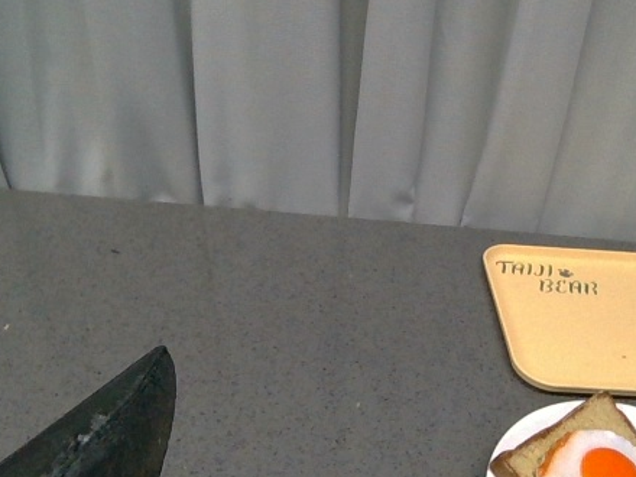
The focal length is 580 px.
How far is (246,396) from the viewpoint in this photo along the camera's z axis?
466 millimetres

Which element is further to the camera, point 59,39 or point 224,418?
point 59,39

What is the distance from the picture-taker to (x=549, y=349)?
0.521 metres

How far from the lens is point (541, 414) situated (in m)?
0.423

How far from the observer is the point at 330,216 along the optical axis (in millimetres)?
737

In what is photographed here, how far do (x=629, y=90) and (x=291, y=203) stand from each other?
0.408 meters

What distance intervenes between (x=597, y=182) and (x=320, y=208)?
13.25 inches

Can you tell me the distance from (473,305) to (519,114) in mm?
218

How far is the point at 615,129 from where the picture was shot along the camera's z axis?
24.75 inches

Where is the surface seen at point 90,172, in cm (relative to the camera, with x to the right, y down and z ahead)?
(-29.0, -8.3, 76.1)

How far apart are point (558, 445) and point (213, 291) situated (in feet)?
1.185

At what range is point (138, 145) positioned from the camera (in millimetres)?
718

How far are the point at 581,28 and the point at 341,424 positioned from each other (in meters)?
0.453

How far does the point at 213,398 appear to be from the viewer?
46.4cm

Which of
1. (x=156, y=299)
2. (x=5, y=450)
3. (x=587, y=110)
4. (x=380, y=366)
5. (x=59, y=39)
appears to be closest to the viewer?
(x=5, y=450)

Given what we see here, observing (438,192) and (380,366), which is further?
(438,192)

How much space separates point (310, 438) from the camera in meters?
0.430

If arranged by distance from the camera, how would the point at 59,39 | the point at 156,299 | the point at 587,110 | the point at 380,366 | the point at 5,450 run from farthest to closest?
the point at 59,39 > the point at 587,110 > the point at 156,299 > the point at 380,366 > the point at 5,450

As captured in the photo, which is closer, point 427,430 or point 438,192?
point 427,430

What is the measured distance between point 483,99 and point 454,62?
0.053 metres

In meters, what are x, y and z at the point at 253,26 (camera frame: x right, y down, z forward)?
(-0.066, -0.221, 0.618)

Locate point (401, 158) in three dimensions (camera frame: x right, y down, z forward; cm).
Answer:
(9.8, -9.3, 67.6)

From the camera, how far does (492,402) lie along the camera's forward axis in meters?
0.463
